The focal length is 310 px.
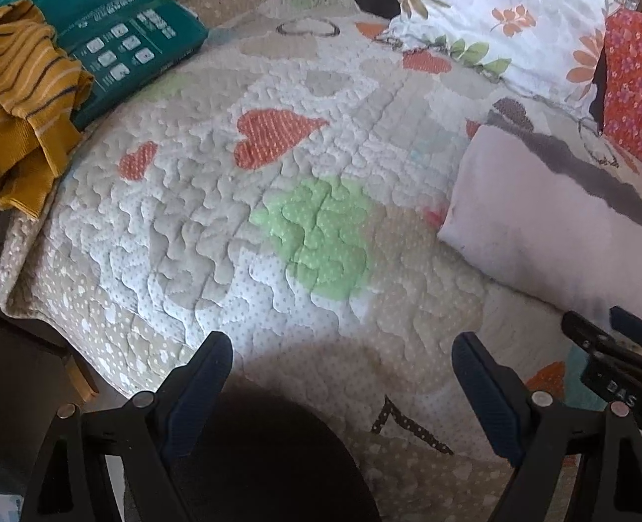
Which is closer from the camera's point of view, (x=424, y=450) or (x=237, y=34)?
(x=424, y=450)

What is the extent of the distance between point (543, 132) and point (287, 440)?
0.486m

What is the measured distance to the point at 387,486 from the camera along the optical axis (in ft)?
0.505

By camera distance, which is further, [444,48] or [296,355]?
[444,48]

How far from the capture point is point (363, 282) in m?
0.196

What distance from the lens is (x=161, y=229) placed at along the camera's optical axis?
0.671 feet

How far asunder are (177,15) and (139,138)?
23.5cm

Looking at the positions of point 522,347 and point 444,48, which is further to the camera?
point 444,48

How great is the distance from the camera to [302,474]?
5.53 inches

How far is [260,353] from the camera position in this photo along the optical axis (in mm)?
181

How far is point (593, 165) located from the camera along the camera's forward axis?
0.300 m

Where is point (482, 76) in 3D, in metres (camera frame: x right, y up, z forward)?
(0.264, 0.306, 0.389)

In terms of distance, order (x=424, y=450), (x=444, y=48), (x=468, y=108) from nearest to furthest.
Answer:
(x=424, y=450), (x=468, y=108), (x=444, y=48)

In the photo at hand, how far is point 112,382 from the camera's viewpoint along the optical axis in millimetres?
202

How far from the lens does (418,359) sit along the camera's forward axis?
178mm

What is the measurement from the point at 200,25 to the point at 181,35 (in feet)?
0.118

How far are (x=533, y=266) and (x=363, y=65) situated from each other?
0.333m

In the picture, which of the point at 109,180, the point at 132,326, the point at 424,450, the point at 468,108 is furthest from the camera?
the point at 468,108

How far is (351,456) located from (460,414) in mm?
74

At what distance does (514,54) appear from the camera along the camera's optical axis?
0.346 meters

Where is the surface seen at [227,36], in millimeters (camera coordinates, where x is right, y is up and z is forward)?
(-156, 352, 373)

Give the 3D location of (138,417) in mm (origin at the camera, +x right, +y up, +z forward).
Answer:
(-50, -43, 64)

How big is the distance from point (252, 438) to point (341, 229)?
0.149m
